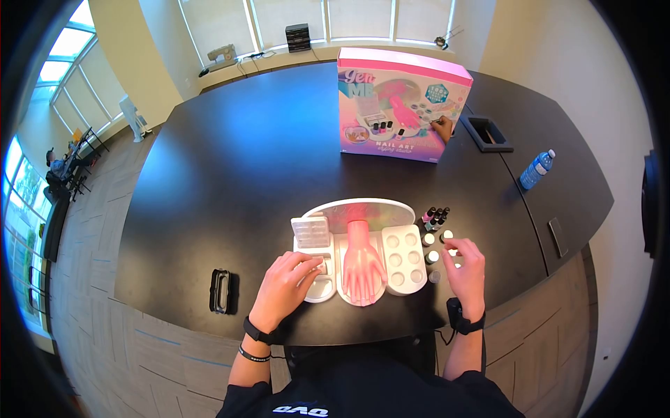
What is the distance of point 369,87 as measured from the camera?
42.8cm

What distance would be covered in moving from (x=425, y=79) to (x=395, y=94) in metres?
0.082

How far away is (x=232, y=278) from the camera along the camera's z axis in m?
0.477

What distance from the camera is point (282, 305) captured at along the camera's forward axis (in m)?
0.312

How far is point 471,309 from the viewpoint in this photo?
28.7cm

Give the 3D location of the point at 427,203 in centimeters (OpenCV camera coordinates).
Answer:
(27.6, -0.2, 57.4)

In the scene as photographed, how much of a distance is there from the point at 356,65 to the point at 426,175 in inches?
15.43

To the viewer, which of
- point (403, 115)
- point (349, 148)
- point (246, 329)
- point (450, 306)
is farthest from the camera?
point (349, 148)

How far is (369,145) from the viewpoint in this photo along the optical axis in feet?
1.972

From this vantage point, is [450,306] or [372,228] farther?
[372,228]

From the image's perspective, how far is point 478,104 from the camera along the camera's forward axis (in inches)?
32.88

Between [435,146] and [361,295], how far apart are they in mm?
452

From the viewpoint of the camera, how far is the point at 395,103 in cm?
45.5

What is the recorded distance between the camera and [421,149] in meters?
0.576

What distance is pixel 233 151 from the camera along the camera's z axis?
6.348ft

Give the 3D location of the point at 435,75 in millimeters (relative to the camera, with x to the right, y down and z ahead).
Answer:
(229, -283, 367)

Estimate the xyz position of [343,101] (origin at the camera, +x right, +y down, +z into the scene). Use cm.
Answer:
(2.9, -24.8, 47.6)

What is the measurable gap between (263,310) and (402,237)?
12.87 inches

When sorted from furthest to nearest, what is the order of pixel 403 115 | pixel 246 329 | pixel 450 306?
1. pixel 403 115
2. pixel 450 306
3. pixel 246 329

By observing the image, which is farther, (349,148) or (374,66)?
(349,148)

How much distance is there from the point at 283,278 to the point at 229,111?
190.9 cm

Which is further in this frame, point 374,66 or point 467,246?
point 374,66

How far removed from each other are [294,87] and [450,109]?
1.538 meters
